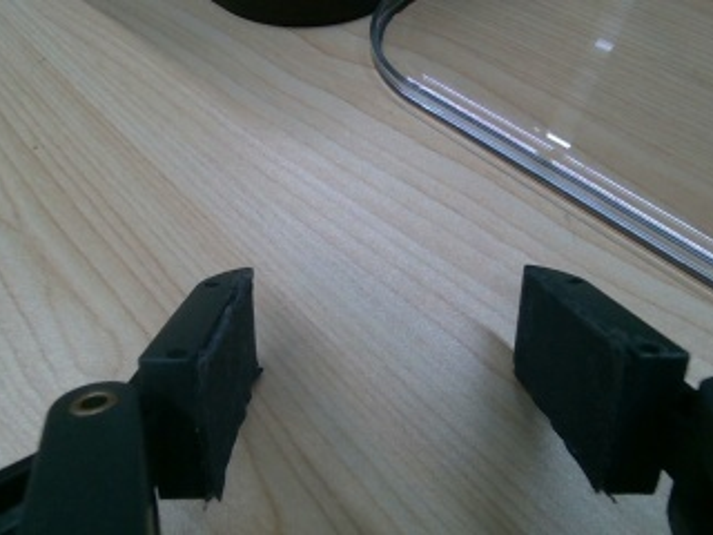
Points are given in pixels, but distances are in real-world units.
The segment joining point <194, 148> and point <304, 239> has a length of 4.6 centimetres.
The segment joining point <121, 257> and point <651, 232> has a length of 13.6 centimetres.
The segment joining point <593, 123> and point <170, 168> has a length of 12.5 centimetres.
Measured from the camera, the closer of point <627, 411> and point <593, 123> is point <627, 411>.
Along the camera's viewing axis, point <194, 148> is 14.0 centimetres out.
Point <304, 239> appears at a camera distance of 12.4 centimetres.
Point <170, 168> sits 13.6 centimetres from the camera.
